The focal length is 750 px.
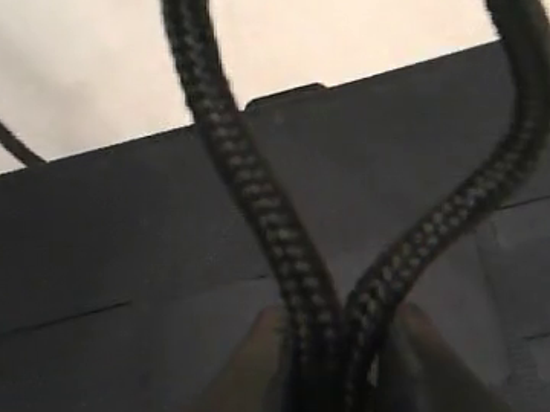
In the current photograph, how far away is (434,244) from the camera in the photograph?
4.49 inches

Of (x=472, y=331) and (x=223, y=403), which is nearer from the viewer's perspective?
(x=223, y=403)

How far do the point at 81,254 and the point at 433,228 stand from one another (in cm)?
15.4

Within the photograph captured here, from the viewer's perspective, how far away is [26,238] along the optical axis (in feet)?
0.825

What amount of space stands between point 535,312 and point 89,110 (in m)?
0.218

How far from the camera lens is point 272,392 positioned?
88 millimetres

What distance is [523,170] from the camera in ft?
0.377

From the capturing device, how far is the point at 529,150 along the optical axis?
0.374ft

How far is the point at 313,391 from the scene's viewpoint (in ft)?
0.355

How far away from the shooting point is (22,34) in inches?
14.50

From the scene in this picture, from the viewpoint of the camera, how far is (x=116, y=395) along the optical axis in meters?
0.220

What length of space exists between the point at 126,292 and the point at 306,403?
133 millimetres

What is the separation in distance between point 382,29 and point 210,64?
220mm

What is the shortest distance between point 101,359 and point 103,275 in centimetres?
2.6

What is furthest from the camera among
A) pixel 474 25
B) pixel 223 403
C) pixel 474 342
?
pixel 474 25

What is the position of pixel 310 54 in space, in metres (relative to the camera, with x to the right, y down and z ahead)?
(0.015, -0.064, 0.317)

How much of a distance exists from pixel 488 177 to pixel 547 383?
93mm

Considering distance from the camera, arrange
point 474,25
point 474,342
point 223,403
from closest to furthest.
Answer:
point 223,403 < point 474,342 < point 474,25

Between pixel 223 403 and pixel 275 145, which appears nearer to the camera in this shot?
pixel 223 403

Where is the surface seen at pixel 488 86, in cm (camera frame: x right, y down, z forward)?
(6.4, -3.6, 22.1)

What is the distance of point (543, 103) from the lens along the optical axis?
0.111 metres

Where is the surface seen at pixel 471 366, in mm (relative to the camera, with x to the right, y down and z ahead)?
(51, 42, 193)

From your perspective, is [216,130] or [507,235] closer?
[216,130]
